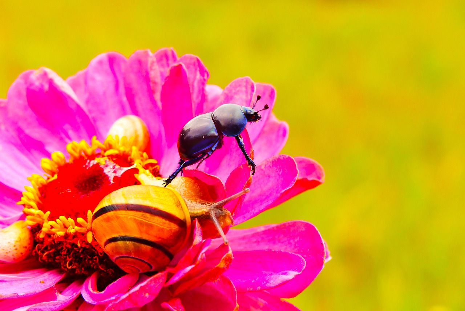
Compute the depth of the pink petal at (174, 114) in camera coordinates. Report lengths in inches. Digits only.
6.0
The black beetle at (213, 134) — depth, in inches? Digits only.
5.1
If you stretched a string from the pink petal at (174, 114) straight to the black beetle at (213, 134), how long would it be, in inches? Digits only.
1.0
